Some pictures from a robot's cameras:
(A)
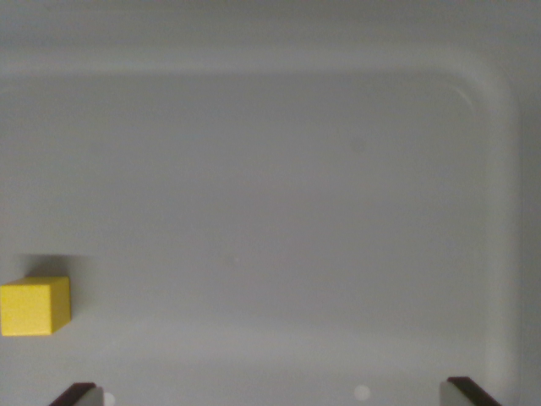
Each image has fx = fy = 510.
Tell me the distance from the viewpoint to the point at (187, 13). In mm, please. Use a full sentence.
The z-distance from the camera to the point at (187, 13) is 485 mm.
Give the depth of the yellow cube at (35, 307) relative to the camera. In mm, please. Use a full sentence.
The range from the camera to the yellow cube at (35, 307) is 444 mm.
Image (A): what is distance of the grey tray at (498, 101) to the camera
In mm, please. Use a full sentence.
The image puts the grey tray at (498, 101) at a depth of 494 mm.
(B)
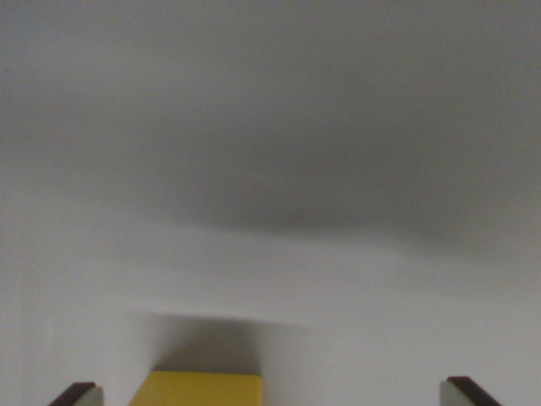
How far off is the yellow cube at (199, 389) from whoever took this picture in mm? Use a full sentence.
The distance between the lens and the yellow cube at (199, 389) is 184 mm.
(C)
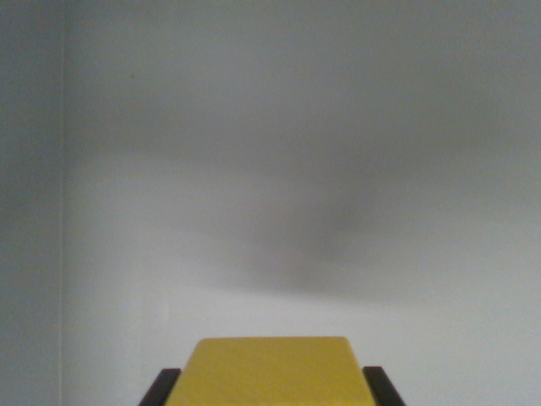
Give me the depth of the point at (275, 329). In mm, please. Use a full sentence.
The distance from the camera to the point at (275, 329) is 222 mm.
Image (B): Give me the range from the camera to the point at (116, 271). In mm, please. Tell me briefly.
The point at (116, 271) is at a depth of 196 mm.
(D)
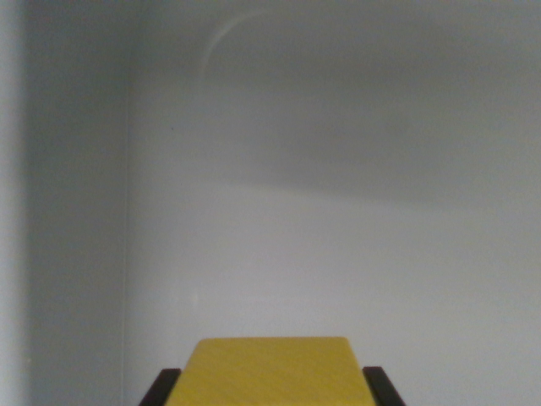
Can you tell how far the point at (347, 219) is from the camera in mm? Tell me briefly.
The point at (347, 219) sits 295 mm from the camera.
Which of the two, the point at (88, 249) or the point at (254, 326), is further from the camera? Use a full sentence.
From the camera's viewpoint, the farther of the point at (88, 249) and the point at (254, 326) is the point at (254, 326).
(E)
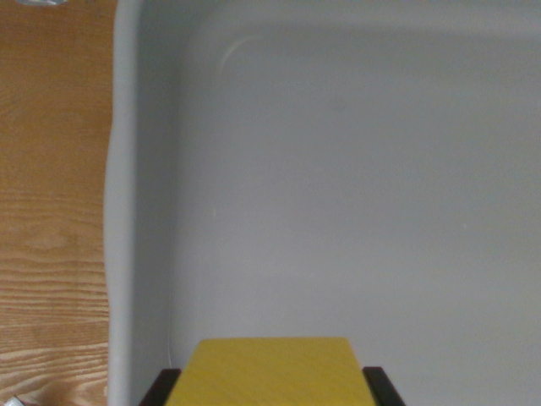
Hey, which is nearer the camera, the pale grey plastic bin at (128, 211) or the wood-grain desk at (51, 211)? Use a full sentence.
Looking at the pale grey plastic bin at (128, 211) and the wood-grain desk at (51, 211), the camera sits closer to the pale grey plastic bin.
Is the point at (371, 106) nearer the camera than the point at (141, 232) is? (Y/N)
N
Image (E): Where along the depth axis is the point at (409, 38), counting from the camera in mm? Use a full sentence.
The camera sees the point at (409, 38) at a depth of 473 mm.
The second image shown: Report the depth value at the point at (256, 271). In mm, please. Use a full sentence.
Relative to the camera, the point at (256, 271) sits at a depth of 197 mm.
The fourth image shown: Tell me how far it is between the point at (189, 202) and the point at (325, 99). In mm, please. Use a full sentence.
The segment joining the point at (189, 202) and the point at (325, 99) has a length of 96 mm.
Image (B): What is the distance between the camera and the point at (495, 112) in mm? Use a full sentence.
The camera sees the point at (495, 112) at a depth of 194 mm.
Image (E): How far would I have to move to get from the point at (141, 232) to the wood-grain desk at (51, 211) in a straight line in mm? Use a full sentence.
The straight-line distance between the point at (141, 232) and the wood-grain desk at (51, 211) is 154 mm.
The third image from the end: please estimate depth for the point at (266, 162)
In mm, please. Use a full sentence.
The range from the camera to the point at (266, 162) is 215 mm.
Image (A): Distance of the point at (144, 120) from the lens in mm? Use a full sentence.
Measured from the camera, the point at (144, 120) is 488 mm away.
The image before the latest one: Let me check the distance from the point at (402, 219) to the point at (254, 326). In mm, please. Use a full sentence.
The distance separating the point at (402, 219) and the point at (254, 326) is roughly 106 mm.
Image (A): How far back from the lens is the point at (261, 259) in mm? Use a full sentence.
The point at (261, 259) lies at roughly 494 mm from the camera.
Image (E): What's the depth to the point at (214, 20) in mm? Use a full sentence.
The point at (214, 20) has a depth from the camera of 469 mm.
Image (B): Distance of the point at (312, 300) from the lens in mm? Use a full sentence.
The z-distance from the camera to the point at (312, 300) is 198 mm.
